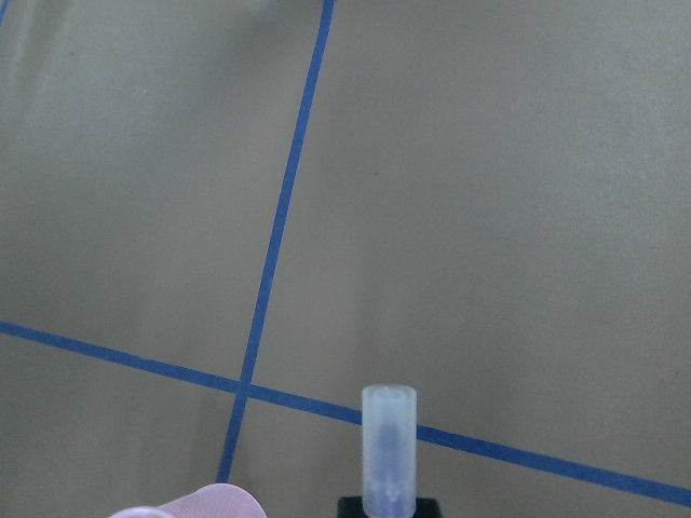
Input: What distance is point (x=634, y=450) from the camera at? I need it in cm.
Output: 31.5 cm.
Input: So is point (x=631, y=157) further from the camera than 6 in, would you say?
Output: Yes.
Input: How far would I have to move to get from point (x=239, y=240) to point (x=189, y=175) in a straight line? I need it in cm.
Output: 8.3 cm.
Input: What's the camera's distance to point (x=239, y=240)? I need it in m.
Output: 0.421 m.
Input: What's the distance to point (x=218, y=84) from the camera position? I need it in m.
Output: 0.463 m.
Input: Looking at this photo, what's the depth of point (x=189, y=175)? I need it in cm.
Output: 45.0 cm.
